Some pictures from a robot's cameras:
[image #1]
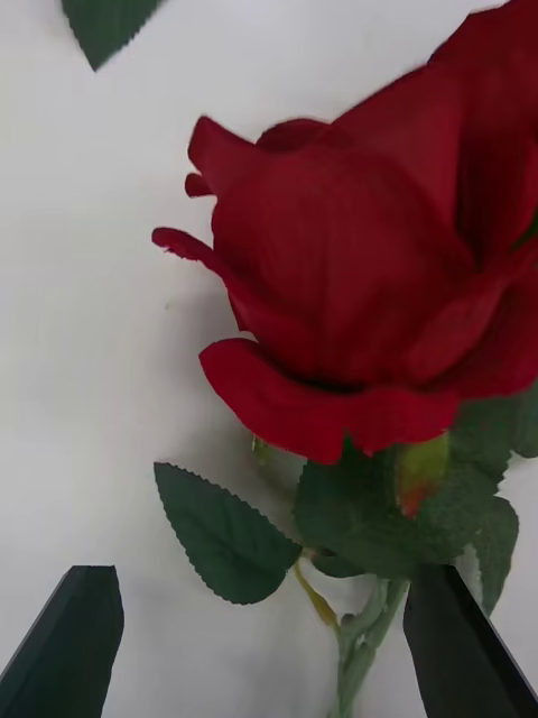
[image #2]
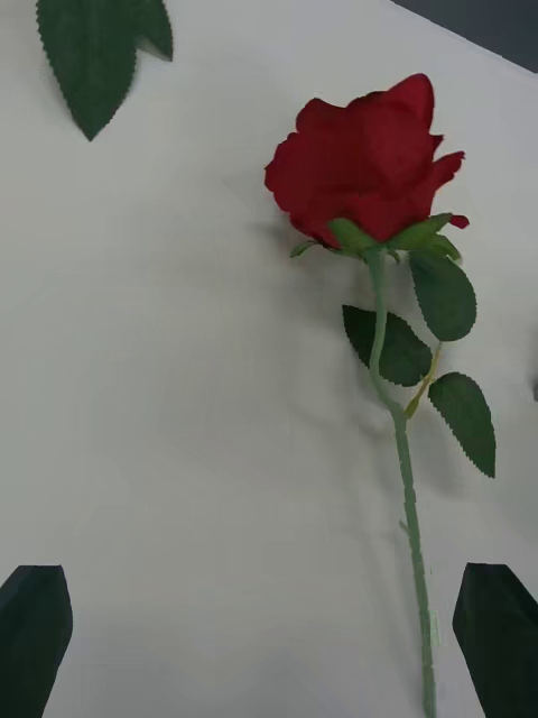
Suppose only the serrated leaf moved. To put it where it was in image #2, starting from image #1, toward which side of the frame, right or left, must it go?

Right.

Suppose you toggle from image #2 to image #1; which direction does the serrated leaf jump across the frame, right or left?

Left.

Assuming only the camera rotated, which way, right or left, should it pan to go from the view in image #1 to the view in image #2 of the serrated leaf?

Left.

